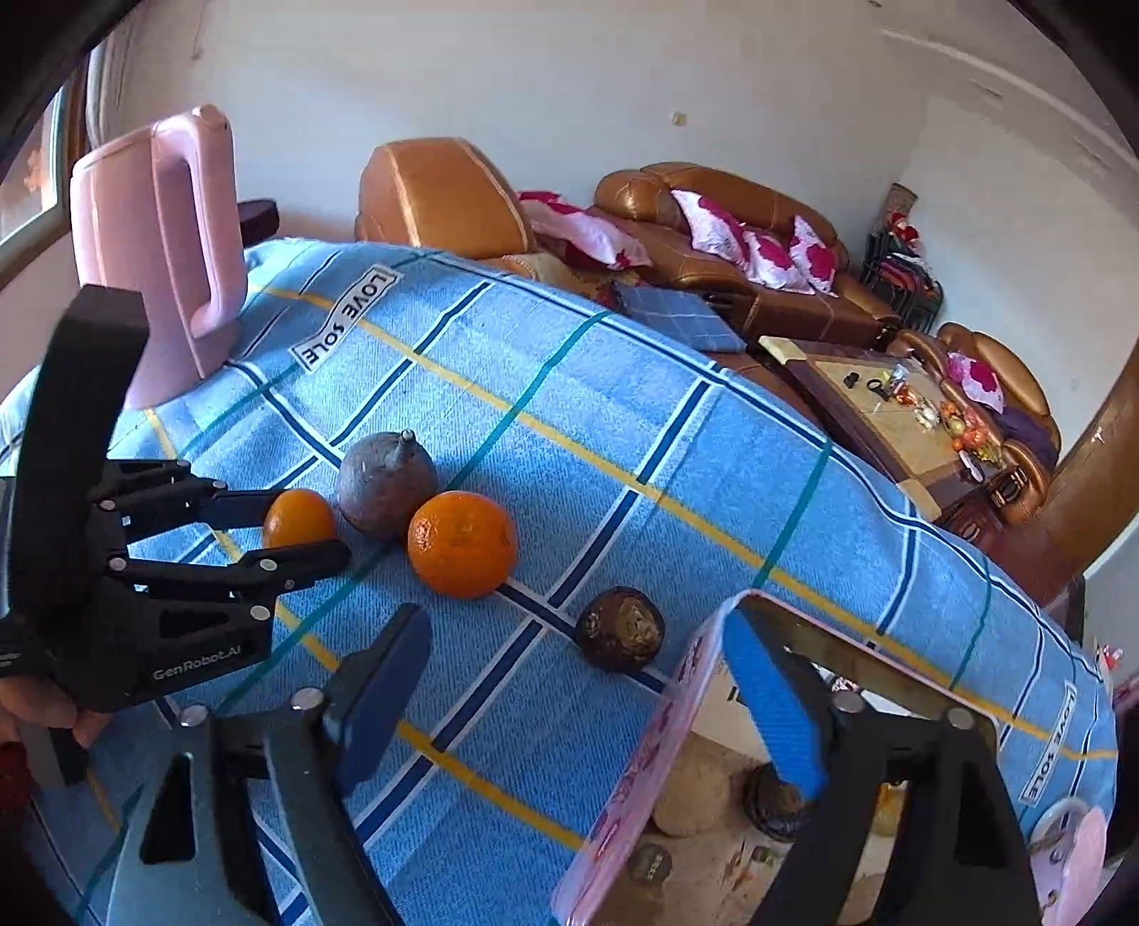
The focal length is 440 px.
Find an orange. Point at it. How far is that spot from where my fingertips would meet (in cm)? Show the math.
Where the fingertips would meet: at (577, 610), depth ≈ 12.9 cm
Orange: at (460, 538), depth ≈ 16.9 cm
Forward = object depth − fingertip depth = 16.9 − 12.9 = 4.0 cm
Right of the fingertips ≈ -4.6 cm
Down from the fingertips ≈ -1.7 cm
Total distance = √(forward² + right² + down²) = √(4.0² + (-4.6)² + (-1.7)²) = 6.3 cm
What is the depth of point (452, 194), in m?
0.805
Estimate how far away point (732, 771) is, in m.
0.152
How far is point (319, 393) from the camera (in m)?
0.241
